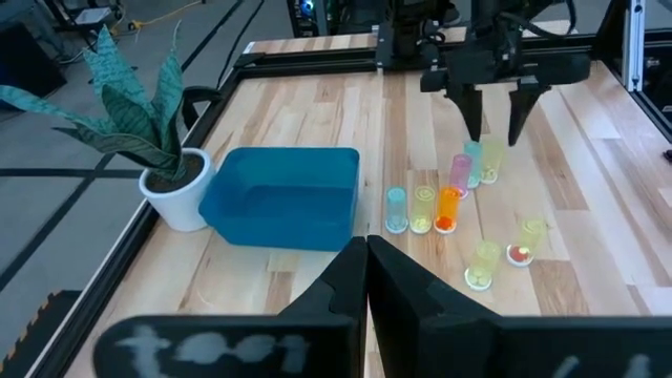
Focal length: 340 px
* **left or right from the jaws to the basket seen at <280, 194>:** left
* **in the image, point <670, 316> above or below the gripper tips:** below
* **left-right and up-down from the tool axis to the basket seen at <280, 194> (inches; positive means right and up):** -3.7, -4.5
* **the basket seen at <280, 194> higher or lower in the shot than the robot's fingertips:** higher
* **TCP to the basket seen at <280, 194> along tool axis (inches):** 14.3
